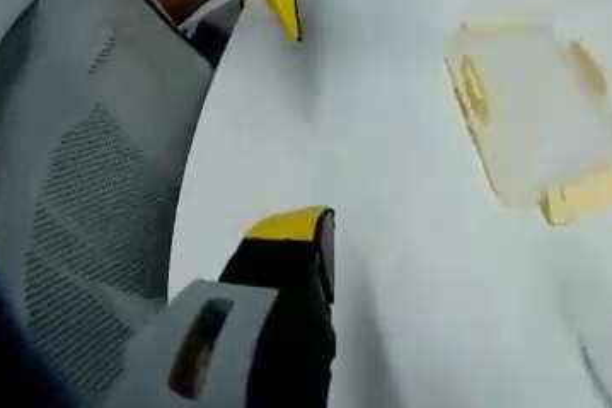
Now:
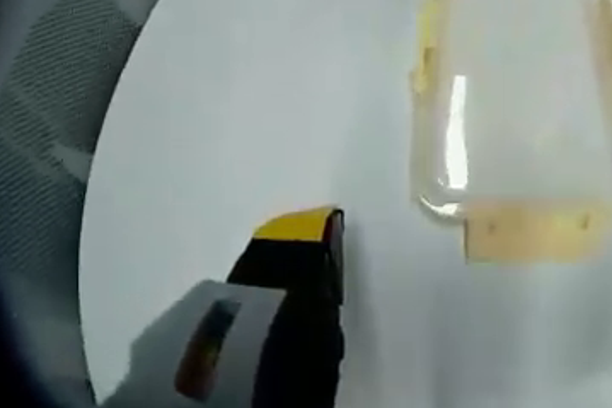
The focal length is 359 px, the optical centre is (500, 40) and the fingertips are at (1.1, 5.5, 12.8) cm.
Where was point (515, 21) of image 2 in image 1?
[520, 72]
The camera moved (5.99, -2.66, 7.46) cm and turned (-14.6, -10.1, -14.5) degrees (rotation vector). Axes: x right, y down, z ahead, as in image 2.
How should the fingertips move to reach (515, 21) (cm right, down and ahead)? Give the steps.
In image 1: (520, 72)
Lens distortion: small
Without the rotation = (520, 72) rotated by (14.6, 10.1, 14.5) degrees = (588, -7)
Shift in x = 588 − 515 = 73 px
Pixels from centre = 588 − 500 = 88 px
Depth = (focal length × move right − pixels from centre × move ahead) / shift = (359 × 5.99 − 88 × 7.46) / 73 = (2150.41 − 656.48) / 73 = 1493.93 / 73 = 20.5 cm
Right of the camera = (x − centre x) × depth / focal length = (515 − 500) × 20.5 / 359 = 0.9 cm
Down from the camera = (y − centre y) × depth / focal length = (21 − 40) × 20.5 / 359 = -1.1 cm
Offset = (right, down, depth) − fingertips = (0.9, -1.1, 20.5) − (1.1, 5.5, 12.8) = (-0.2, -6.6, 7.7) cm
Between the fingers? no
